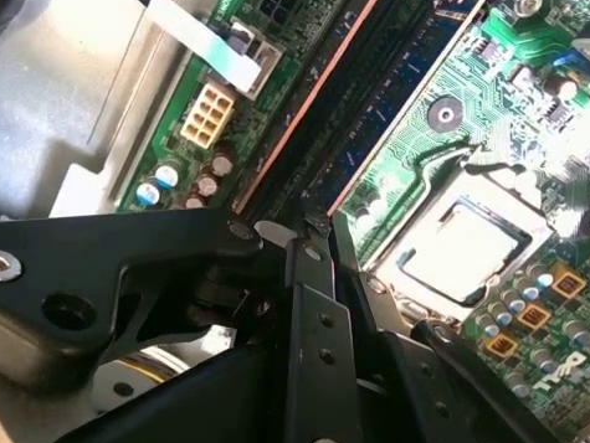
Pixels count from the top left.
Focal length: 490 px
Question: Give me the range from the camera to the processor socket @ <458, 243>. [meters] Reply in plain English.
Answer: Roughly 0.183 metres.

Question: Is pixel <493, 184> nearer than 0.4 metres to the camera or not?
Answer: yep

Question: Work out how far pixel <362, 328> is from the camera's viewpoint. [meters] Reply in plain English.
Answer: 0.109 metres from the camera.

Question: Please report the distance between the lens and pixel <449, 24>. [meters] Reply in plain English.
Answer: Approximately 0.130 metres.

Question: Please compute the straight-line distance between pixel <449, 24> and pixel <493, 184>. [meters] Reply in plain English.
Answer: About 0.066 metres apart.

